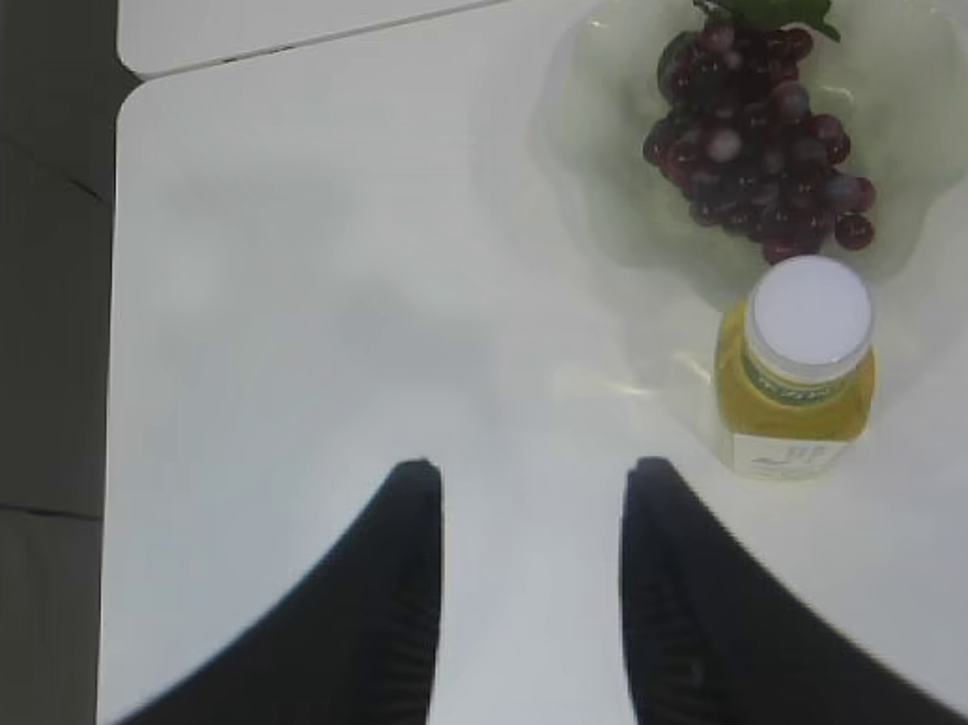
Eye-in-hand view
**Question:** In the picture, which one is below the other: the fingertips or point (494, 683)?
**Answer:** point (494, 683)

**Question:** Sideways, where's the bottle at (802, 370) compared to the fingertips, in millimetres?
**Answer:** right by 92 mm

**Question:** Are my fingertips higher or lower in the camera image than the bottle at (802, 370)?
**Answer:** lower

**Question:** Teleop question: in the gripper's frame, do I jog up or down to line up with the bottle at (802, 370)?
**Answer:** down

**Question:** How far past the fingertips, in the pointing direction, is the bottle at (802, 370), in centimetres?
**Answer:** ~17.2 cm

